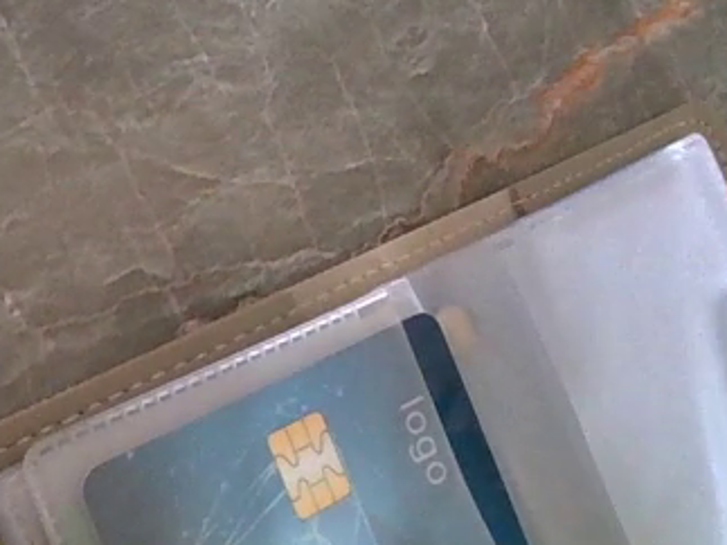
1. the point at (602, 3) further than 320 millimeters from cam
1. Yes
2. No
2
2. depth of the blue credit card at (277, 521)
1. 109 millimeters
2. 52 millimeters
1
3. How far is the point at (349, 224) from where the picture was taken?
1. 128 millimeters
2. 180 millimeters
1
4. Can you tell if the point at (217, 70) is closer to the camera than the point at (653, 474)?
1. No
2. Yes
2
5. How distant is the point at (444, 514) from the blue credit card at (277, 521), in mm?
25 millimeters
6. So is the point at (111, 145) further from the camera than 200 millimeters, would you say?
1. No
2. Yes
1
